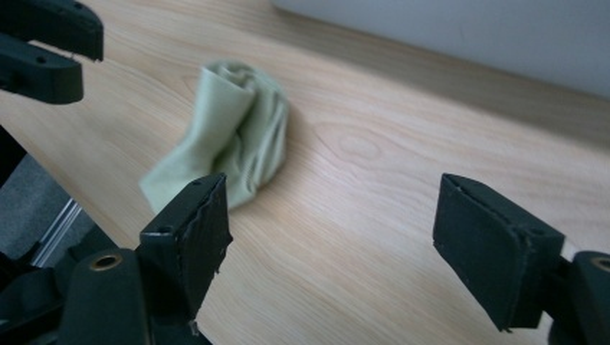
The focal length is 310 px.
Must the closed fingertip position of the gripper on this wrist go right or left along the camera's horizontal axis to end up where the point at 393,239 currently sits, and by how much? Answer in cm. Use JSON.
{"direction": "right", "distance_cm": 3.4}

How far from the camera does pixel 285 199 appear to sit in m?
0.180

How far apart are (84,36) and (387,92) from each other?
0.507ft

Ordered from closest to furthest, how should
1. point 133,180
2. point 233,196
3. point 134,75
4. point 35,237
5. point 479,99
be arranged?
1. point 479,99
2. point 233,196
3. point 133,180
4. point 134,75
5. point 35,237

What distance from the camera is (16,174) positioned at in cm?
134.4

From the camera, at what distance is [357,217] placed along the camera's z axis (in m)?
0.161

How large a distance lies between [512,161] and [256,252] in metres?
0.136

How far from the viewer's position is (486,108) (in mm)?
158

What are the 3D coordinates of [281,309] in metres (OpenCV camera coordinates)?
(-0.012, 0.070, 0.158)

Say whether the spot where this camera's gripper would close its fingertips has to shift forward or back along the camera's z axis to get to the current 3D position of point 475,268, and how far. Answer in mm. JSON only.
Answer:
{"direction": "back", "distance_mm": 35}

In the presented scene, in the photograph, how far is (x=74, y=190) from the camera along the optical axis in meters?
0.249

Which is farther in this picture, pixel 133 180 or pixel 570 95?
pixel 133 180

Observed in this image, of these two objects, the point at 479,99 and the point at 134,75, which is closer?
the point at 479,99

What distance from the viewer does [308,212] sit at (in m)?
0.172

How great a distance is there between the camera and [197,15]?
27.6 centimetres

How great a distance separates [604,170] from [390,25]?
0.396 feet

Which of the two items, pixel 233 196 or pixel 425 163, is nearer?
pixel 425 163

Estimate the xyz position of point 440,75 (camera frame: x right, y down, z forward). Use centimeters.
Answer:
(7.6, -5.4, 17.3)

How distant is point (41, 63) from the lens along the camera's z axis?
4.65 inches

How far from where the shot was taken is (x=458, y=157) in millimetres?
154

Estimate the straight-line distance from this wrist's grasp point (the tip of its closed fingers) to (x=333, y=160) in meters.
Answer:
0.067

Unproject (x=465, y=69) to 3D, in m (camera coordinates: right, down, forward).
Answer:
(0.088, -0.056, 0.169)

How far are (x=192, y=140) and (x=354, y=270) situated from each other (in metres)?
0.120

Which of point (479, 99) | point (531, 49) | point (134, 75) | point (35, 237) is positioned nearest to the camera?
point (531, 49)

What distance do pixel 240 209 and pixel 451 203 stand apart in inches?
5.09

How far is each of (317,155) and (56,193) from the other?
55.84 inches

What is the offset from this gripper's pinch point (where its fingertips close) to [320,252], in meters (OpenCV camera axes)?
(-0.001, 0.035, 0.049)
